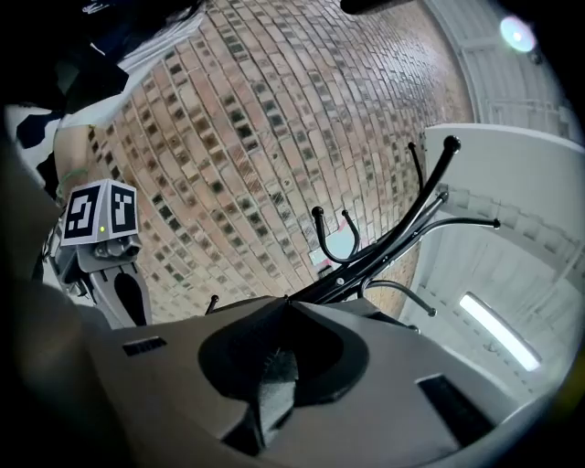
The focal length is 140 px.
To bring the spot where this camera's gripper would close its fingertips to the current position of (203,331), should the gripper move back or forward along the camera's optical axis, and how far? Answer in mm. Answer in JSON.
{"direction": "back", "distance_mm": 57}

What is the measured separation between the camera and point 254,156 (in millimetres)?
454

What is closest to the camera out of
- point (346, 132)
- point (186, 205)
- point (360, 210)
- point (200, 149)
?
point (200, 149)

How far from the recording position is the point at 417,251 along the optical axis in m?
1.07

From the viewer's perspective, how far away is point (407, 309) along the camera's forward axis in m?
1.80

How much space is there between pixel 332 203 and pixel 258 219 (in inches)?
13.42

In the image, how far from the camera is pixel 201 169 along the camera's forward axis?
0.42 metres

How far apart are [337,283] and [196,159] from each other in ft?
1.85

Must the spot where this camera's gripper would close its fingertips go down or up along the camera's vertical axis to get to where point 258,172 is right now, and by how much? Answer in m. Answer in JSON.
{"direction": "up", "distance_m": 0.273}

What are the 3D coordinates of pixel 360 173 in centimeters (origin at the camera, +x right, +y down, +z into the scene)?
(33.7, -28.1, 59.3)

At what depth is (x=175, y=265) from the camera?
519 millimetres

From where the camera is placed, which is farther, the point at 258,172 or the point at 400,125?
the point at 400,125

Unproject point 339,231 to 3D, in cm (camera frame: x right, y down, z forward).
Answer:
(25.1, 0.1, 68.3)

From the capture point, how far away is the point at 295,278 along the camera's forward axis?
2.386 ft

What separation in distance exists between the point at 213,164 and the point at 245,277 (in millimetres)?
515

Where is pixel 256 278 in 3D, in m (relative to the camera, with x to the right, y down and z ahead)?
(-0.172, 0.236, 0.660)

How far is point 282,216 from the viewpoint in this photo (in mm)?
576

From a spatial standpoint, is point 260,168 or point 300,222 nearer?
point 260,168

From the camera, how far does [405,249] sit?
0.21 m

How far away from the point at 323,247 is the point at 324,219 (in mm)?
424

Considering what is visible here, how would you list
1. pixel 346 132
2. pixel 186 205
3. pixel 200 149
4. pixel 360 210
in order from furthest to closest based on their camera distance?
pixel 360 210
pixel 346 132
pixel 186 205
pixel 200 149

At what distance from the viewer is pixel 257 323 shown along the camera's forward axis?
6.9 cm

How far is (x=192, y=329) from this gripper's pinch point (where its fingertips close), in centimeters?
7.1

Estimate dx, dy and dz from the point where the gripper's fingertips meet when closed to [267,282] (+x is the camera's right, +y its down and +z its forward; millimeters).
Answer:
(-115, 217, 583)

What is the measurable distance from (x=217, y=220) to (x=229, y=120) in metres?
0.38

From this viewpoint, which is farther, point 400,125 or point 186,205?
point 400,125

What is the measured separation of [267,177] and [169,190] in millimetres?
380
